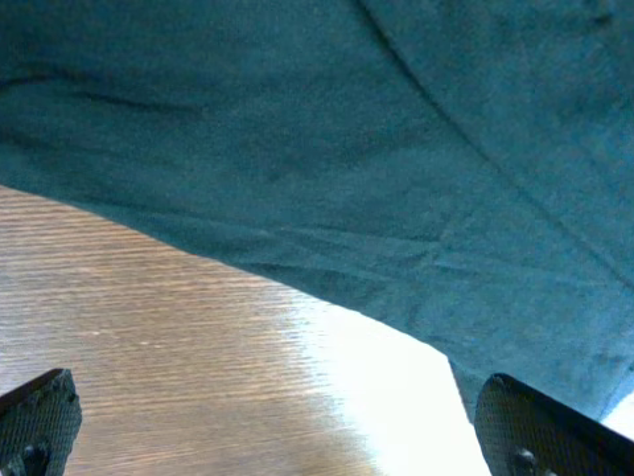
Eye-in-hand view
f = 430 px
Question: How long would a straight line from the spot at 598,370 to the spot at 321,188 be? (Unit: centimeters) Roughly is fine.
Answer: around 19 centimeters

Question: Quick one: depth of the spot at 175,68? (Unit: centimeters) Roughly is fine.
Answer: around 15 centimeters

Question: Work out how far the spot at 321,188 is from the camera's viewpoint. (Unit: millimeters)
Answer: around 179 millimeters

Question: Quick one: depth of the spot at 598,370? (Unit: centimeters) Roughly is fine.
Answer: around 25 centimeters

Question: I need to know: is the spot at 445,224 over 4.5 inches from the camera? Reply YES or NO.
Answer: YES

